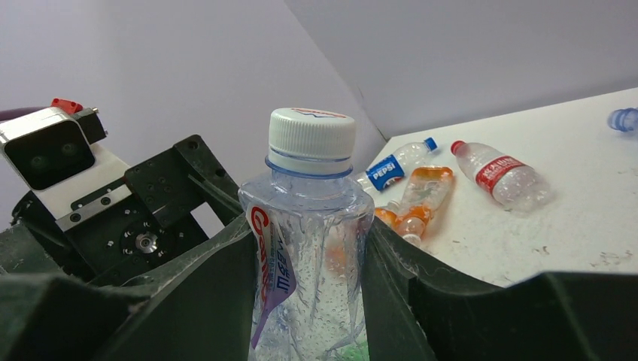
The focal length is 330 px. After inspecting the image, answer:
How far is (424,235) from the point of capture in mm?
573

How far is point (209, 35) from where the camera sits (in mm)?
759

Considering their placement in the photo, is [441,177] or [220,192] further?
[441,177]

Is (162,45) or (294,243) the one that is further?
(162,45)

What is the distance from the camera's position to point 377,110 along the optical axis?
963 millimetres

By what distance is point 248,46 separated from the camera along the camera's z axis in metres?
0.809

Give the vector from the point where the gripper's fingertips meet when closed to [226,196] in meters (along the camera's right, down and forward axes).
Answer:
(-0.058, -0.007, 0.074)

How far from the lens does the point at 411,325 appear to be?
68 millimetres

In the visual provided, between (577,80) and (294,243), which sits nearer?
(294,243)

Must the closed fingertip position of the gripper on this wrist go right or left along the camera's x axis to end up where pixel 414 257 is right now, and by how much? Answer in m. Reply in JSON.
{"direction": "right", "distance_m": 0.031}

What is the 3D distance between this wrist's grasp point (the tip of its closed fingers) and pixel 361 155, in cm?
85.1

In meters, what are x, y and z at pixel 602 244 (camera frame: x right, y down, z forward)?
(0.330, 0.075, 0.373)

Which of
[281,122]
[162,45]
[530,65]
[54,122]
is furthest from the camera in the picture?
[162,45]

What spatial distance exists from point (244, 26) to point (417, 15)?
1.344 ft

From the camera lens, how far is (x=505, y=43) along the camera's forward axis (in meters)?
0.613

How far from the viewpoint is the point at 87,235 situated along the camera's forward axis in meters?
0.220

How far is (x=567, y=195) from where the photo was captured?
17.80 inches

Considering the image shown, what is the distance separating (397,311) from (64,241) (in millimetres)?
237

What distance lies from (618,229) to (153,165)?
49.6 centimetres

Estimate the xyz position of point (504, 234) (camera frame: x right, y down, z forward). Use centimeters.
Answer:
(27.2, 7.9, 47.0)

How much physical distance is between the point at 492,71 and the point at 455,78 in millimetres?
81

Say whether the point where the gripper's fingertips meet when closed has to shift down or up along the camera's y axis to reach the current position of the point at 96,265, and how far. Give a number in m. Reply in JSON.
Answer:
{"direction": "down", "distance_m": 0.040}

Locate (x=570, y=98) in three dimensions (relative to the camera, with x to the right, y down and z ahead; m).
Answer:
(0.480, -0.155, 0.610)

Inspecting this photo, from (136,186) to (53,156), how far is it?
0.051 meters

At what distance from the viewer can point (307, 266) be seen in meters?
0.114

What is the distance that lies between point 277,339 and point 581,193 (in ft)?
1.613

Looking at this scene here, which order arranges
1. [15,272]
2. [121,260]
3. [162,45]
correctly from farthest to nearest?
[162,45] → [121,260] → [15,272]
